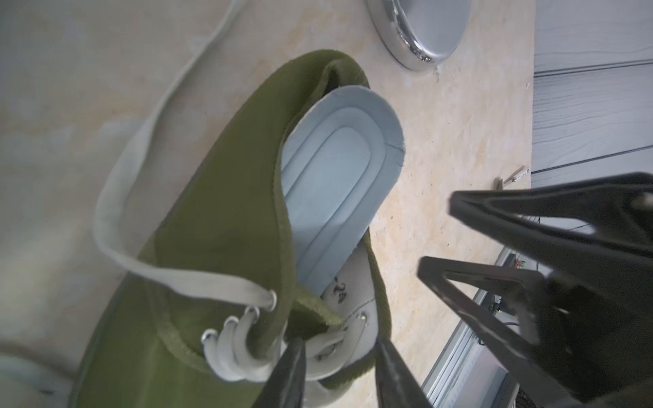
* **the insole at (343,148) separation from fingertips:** 0.090 m
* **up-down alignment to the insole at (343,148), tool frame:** up 0.063 m
